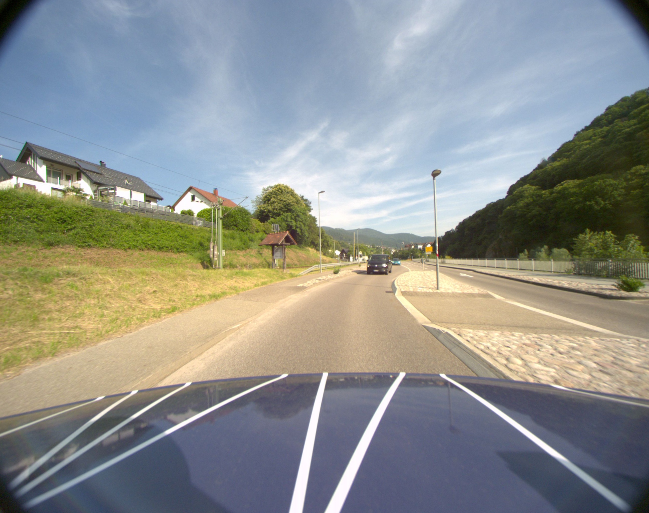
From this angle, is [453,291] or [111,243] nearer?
[453,291]

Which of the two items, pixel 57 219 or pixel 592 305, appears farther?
pixel 57 219

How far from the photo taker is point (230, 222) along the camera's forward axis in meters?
37.7

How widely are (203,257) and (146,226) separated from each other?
261 inches

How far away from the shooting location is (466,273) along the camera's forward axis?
24.3 m

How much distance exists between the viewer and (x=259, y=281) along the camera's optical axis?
42.1 ft

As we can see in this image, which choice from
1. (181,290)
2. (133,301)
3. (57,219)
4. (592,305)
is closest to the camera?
(133,301)

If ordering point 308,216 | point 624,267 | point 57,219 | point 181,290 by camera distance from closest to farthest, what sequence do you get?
point 181,290 < point 624,267 < point 57,219 < point 308,216

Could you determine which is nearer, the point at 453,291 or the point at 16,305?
the point at 16,305

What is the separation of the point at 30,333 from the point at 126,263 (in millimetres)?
18525

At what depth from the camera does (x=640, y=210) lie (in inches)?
2994

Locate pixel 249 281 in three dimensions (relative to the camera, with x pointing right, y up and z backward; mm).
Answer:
(-4131, -1185, -12289)

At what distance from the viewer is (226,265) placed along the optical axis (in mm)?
27170

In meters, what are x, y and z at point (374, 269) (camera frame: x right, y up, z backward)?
(4.65, -0.97, -21.62)

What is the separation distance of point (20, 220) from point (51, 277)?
17.8m

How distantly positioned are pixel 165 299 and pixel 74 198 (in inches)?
957

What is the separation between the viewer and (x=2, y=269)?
12.7 m

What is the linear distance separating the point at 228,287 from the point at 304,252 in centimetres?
4182

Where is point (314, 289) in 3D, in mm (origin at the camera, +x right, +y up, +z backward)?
(-575, -1598, -12092)

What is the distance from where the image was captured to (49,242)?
1560cm

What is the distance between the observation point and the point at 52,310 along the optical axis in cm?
452

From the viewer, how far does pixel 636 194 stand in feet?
252

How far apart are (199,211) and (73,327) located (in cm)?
4250
